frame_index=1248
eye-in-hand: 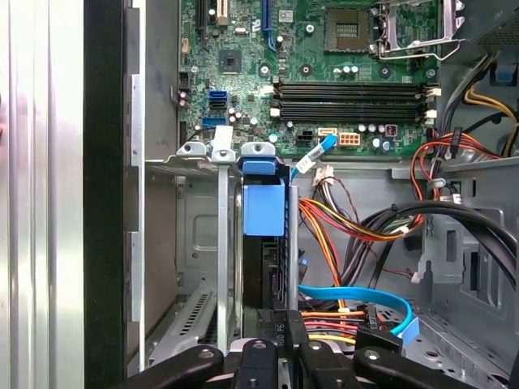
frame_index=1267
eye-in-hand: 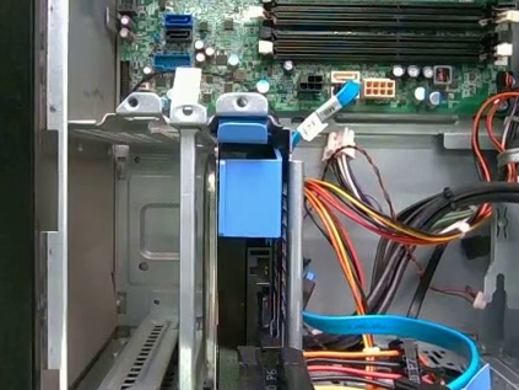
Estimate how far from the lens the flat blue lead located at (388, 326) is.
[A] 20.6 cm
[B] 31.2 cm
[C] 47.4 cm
A
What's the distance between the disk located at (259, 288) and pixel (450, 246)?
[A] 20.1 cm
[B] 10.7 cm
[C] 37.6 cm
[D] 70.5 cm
A
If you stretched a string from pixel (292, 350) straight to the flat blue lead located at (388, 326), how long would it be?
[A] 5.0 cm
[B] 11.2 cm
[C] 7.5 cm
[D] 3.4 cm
C
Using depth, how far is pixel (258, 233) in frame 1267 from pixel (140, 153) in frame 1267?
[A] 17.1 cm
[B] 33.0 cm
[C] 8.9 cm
A
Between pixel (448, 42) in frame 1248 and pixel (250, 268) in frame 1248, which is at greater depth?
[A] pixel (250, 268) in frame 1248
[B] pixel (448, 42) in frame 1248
B
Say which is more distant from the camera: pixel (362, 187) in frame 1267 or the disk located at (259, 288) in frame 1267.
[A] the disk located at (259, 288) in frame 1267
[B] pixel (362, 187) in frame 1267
B
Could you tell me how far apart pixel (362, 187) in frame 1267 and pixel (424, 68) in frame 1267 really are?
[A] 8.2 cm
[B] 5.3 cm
A
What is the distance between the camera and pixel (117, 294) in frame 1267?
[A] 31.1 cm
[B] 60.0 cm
A
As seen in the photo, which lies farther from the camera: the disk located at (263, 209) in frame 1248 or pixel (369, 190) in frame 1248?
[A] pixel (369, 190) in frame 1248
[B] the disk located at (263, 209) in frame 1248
A
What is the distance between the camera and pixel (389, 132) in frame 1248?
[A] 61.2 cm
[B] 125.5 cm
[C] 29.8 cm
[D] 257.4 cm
C
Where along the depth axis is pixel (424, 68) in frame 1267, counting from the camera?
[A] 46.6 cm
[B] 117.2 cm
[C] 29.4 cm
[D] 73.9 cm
C
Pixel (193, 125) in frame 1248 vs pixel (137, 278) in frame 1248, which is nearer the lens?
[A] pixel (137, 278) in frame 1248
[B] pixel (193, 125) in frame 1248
A
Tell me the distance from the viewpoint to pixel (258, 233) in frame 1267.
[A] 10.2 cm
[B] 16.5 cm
B
